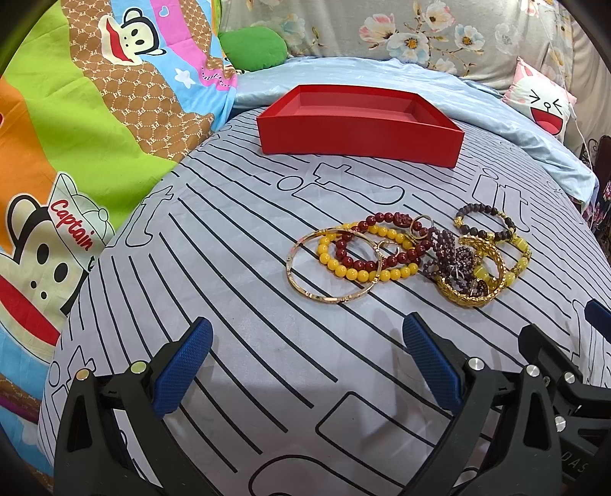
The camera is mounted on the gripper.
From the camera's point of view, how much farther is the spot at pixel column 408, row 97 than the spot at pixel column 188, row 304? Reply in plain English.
The camera's distance to the spot at pixel column 408, row 97 is greater than its distance to the spot at pixel column 188, row 304 by 22.2 cm.
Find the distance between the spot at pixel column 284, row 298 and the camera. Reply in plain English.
The depth of the spot at pixel column 284, row 298 is 14.2 cm.
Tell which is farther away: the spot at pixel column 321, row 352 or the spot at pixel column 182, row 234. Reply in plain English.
Seen from the camera, of the spot at pixel column 321, row 352 and the spot at pixel column 182, row 234 the further one is the spot at pixel column 182, row 234.
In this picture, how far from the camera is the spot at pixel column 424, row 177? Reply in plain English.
Relative to the camera, the spot at pixel column 424, row 177 sits at a depth of 22.1 cm.
